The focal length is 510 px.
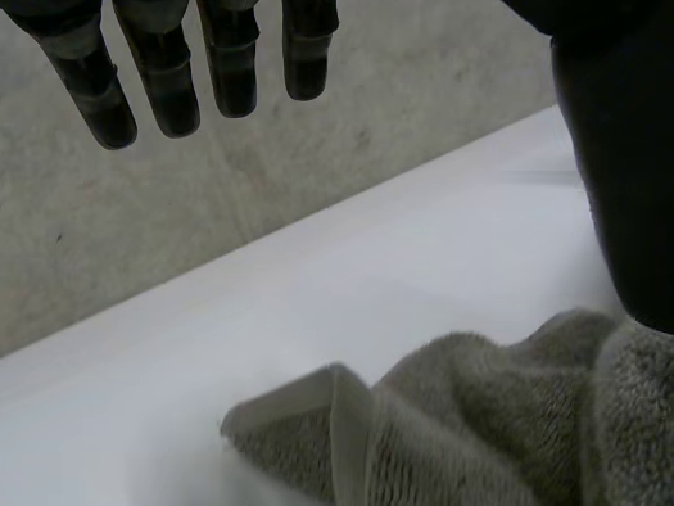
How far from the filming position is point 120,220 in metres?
0.599

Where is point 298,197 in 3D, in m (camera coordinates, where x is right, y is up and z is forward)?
(-0.054, 0.078, 0.708)

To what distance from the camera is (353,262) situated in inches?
19.58

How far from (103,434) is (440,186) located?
1.612 feet

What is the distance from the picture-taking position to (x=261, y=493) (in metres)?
0.237

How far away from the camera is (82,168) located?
572 mm

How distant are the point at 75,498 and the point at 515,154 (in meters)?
0.650

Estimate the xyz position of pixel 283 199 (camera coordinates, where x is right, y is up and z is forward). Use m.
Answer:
(-0.074, 0.073, 0.698)

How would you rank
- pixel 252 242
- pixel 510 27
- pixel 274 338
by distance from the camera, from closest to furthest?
pixel 274 338
pixel 252 242
pixel 510 27

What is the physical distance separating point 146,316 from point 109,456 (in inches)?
9.54

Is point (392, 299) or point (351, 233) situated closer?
point (392, 299)

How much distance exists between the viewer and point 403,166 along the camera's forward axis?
0.784 metres

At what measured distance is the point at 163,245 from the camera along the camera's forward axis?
62.9 cm

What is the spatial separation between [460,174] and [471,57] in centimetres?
24.1

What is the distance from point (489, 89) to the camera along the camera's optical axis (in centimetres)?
84.6

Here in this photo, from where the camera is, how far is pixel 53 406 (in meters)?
0.387

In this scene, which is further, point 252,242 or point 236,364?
point 252,242

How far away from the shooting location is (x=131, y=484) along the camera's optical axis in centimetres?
27.0

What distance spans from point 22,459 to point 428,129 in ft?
2.217

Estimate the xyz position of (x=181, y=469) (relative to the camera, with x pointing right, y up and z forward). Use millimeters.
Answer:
(-86, -120, 270)

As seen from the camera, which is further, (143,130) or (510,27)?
(510,27)

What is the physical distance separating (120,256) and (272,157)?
9.18 inches

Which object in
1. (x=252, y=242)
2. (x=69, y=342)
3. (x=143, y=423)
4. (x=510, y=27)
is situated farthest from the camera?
(x=510, y=27)
